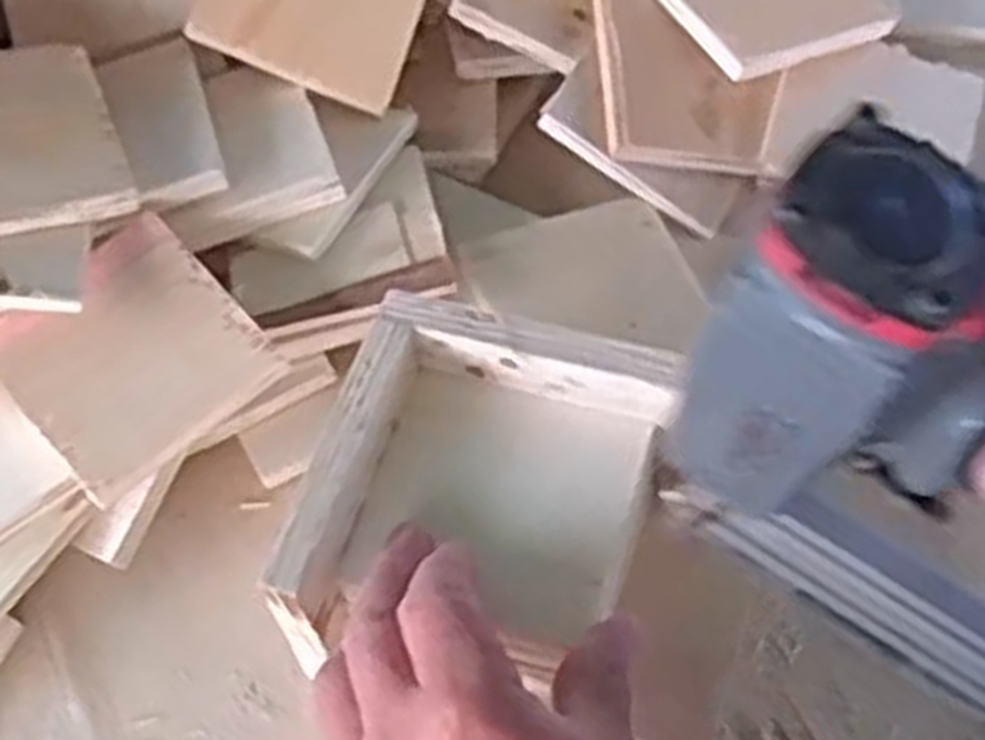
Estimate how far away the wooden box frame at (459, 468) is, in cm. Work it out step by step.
Opposite edges: (405, 294), (312, 677)
Real size ≈ 14.0 cm
Apparent size = sqrt((405 - 312)^2 + (677 - 294)^2) = 394 px
Focal length ≈ 1260 px
Depth = focal length * real size / apparent size = 1260 * 14.0 / 394 = 44.8 cm
